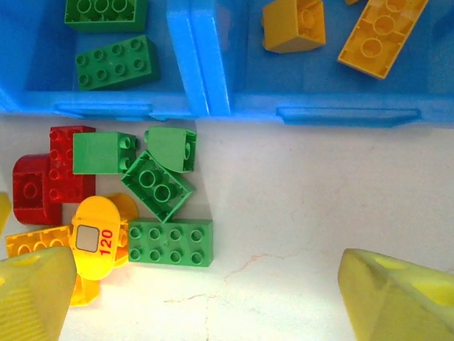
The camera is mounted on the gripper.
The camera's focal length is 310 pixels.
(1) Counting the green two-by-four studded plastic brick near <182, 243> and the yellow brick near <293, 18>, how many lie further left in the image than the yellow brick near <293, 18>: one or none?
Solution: One
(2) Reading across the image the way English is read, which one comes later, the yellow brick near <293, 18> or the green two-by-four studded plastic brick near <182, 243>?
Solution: The yellow brick
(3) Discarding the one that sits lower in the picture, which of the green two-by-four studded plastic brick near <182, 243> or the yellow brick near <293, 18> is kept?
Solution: The yellow brick
